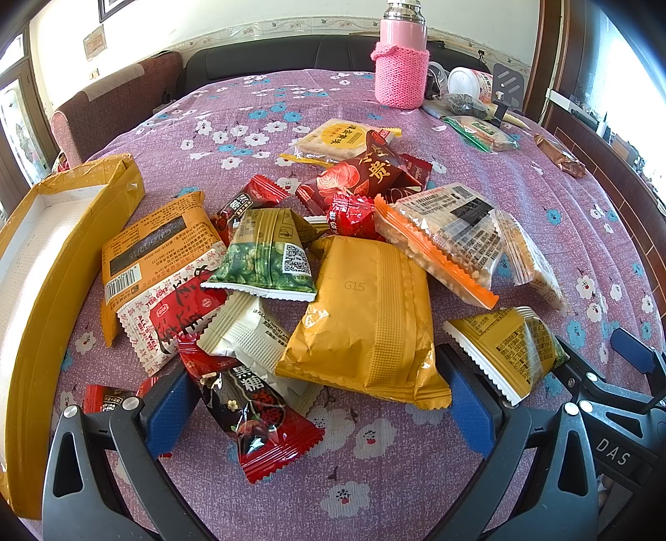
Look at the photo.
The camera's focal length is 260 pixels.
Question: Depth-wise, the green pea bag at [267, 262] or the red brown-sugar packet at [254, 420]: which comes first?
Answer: The red brown-sugar packet.

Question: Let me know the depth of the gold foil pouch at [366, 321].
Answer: 9.0 cm.

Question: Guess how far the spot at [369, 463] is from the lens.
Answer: 8.3 cm.

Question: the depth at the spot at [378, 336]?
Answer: 8.7 cm.

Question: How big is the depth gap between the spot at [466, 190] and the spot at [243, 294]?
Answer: 5.3 cm.

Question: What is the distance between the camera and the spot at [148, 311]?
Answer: 10.7 cm.

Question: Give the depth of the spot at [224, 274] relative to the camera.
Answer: 10.6 cm.

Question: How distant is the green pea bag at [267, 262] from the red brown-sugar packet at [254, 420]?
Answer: 6.1 cm.

